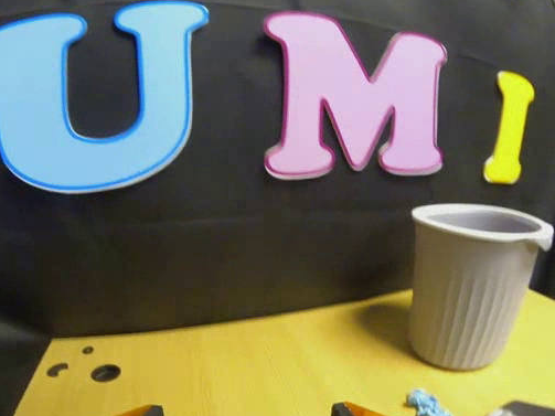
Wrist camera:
Question: What distance is the black cloth wall @ (224, 244) from the camera at?
Answer: Somewhere near 55.5cm.

Question: quick check: the light wood-grain desktop @ (224, 376) or the spot at (436, 100) closer to cam?
Answer: The light wood-grain desktop @ (224, 376), I think.

Question: Camera distance of the spot at (515, 243)?
Answer: Somewhere near 39.6cm.

Question: Estimate the camera's range to the spot at (273, 349).
Answer: 54.8cm, roughly.

Question: Tell me how far into the scene the spot at (72, 49) sits, measured from the camera.
Answer: The spot at (72, 49) sits about 38.5cm away.

Question: Calculate the distance from the light wood-grain desktop @ (224, 376) to the black cloth wall @ (224, 244).
Answer: Best guess: 23.7cm.

Question: Checking: how far is the spot at (436, 361) from my camera right now?
Answer: It's about 47.4cm away.

